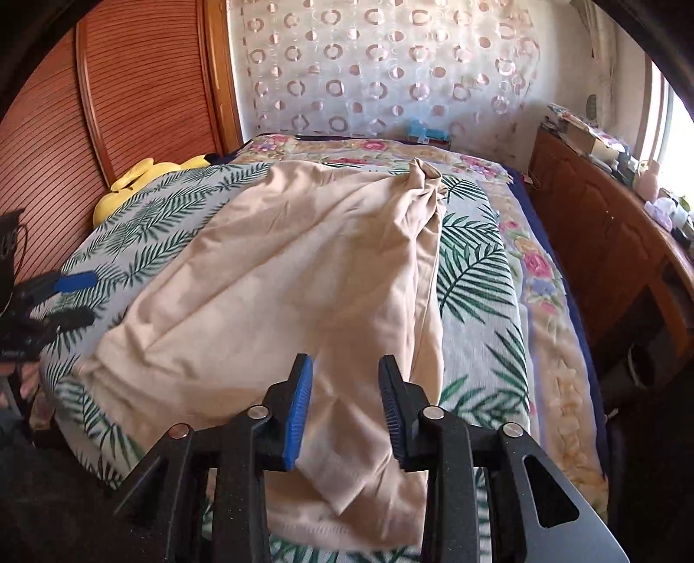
- Give the depth of the point at (321, 153) relative to the camera.
- 46.3 inches.
- Find a bed and give the pixel.
- (477, 277)
- In this picture, how far from the camera is the point at (380, 434)?
- 4.8 inches.
- Depth estimate for the beige garment located at (295, 277), please.
- 8.4 inches.
